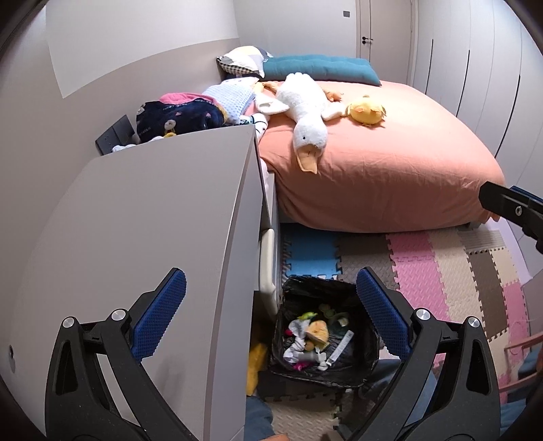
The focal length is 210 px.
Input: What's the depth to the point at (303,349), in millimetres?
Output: 696 millimetres
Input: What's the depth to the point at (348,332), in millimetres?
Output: 704 millimetres
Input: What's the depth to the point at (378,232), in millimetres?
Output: 1026 millimetres
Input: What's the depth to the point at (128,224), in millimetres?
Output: 232 millimetres
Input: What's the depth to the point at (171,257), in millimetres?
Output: 196 millimetres
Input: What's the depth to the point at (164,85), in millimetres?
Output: 722 millimetres
